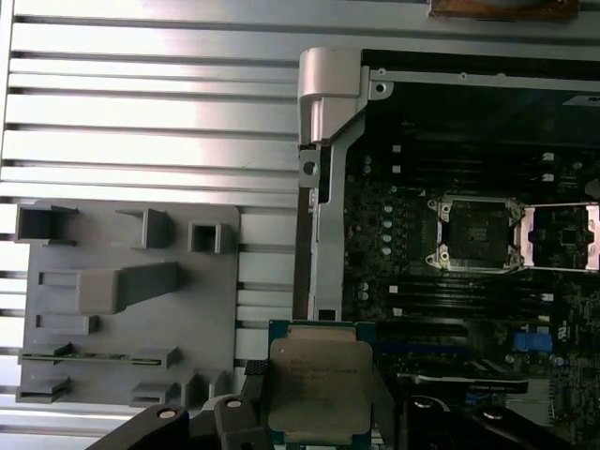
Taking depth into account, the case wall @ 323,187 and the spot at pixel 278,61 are 22.8 centimetres apart.
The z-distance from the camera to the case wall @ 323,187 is 23.9 centimetres.
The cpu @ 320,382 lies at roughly 15.1 centimetres from the camera.
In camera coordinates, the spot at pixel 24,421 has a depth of 38.2 centimetres.
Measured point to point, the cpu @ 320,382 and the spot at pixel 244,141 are 29.9 centimetres apart.
